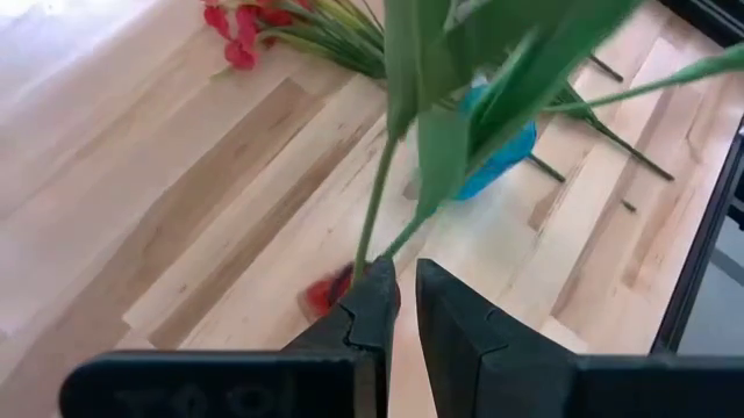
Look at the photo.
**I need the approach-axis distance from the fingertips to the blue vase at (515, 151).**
Estimated 164 millimetres.

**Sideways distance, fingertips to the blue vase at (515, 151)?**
Best guess: 87 millimetres right.

